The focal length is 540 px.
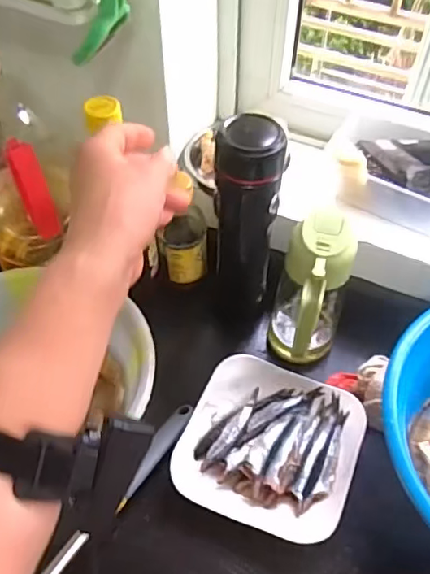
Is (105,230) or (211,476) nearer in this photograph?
(105,230)

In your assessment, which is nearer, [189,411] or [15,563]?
[15,563]

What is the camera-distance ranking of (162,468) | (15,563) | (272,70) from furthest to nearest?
(272,70) → (162,468) → (15,563)

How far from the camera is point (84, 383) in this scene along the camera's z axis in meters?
0.308

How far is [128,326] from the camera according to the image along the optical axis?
0.558m

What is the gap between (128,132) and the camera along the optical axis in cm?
39.7

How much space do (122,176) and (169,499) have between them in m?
0.328

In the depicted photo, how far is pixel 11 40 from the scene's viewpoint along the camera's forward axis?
61.1cm

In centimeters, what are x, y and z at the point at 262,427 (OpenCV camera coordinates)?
(4.8, 14.3, 53.6)

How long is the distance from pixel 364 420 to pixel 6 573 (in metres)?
0.372

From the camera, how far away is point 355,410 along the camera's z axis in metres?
0.538

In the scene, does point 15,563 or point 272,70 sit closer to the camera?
point 15,563

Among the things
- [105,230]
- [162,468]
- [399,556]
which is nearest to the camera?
[105,230]

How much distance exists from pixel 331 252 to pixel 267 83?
27.4 centimetres

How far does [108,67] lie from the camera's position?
22.72 inches

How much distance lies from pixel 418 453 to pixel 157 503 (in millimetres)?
261

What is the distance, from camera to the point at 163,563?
1.578 feet

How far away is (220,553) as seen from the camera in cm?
48.7

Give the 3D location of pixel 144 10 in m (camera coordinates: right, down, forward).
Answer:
(-0.061, -0.240, 0.498)

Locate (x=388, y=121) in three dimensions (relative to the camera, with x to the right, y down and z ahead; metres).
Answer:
(0.199, -0.188, 0.627)

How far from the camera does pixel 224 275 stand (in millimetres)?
679

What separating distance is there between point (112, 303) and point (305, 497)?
29.7cm

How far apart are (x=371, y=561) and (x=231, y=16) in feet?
1.884
